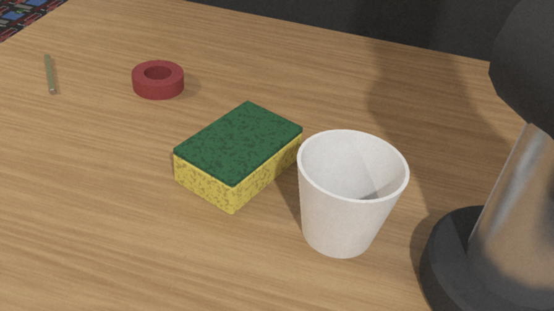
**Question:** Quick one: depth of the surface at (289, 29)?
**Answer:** About 761 mm

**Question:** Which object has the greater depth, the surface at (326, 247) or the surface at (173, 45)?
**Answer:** The surface at (173, 45)

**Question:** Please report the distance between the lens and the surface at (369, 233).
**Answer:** About 410 mm

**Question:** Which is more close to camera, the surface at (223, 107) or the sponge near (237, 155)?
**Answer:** The sponge near (237, 155)

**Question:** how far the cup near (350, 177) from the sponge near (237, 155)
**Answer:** About 103 mm

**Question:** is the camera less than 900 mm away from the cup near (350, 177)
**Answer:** Yes

